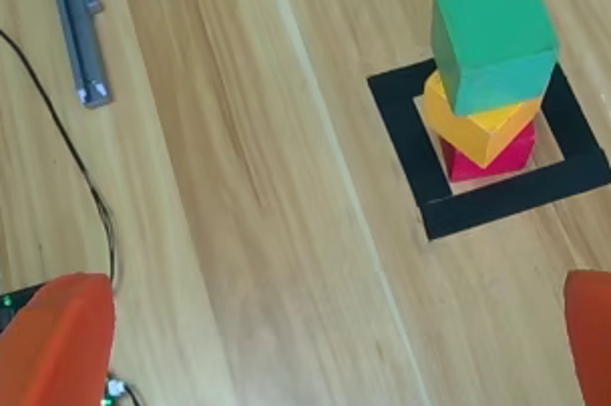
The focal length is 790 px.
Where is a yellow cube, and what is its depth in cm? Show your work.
Position in the image: (481, 133)
Edges: (423, 108), (516, 134)
Span in pixels = √((516 − 423)² + (134 − 108)²) = 97 px
True span ≈ 4.4 cm
Distance from the camera = focal length × true span / span in pixels = 790 × 4.4 / 97 = 35.8 cm
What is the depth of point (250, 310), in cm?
41.2
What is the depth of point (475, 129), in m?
0.35
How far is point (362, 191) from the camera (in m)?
0.42
